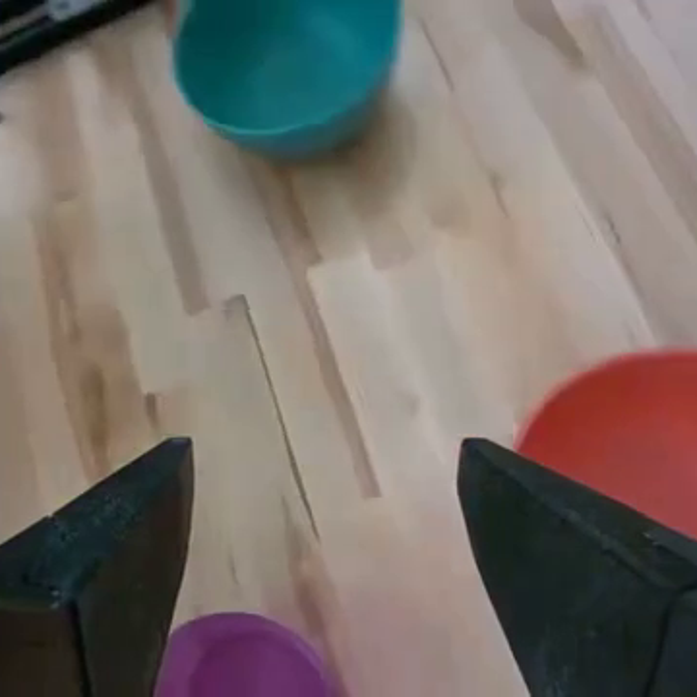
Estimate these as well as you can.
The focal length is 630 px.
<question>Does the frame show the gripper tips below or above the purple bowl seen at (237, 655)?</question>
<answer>The gripper tips appear above the purple bowl seen at (237, 655) in the frame.</answer>
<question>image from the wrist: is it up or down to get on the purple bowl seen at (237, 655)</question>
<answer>Shift down.</answer>
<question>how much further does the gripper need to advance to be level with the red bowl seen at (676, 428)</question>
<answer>Something like 19.7 centimeters.</answer>
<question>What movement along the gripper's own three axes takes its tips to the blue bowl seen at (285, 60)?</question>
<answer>0.1 centimeters to the left, 10.1 centimeters up and 40.0 centimeters forward in the gripper frame.</answer>
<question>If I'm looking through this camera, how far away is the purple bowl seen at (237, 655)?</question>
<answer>The camera is 36.5 centimeters from the purple bowl seen at (237, 655).</answer>
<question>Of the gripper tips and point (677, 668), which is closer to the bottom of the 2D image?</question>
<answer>Point (677, 668) is closer to the bottom edge than the gripper tips.</answer>
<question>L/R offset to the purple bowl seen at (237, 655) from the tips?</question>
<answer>I'd say 3.0 centimeters to the left.</answer>
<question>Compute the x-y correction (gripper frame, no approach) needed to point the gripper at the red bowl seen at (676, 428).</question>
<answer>In the gripper's frame, pointing the fingers straight at the red bowl seen at (676, 428) calls for a shift of 20.2 centimeters to the right and 9.2 centimeters down.</answer>
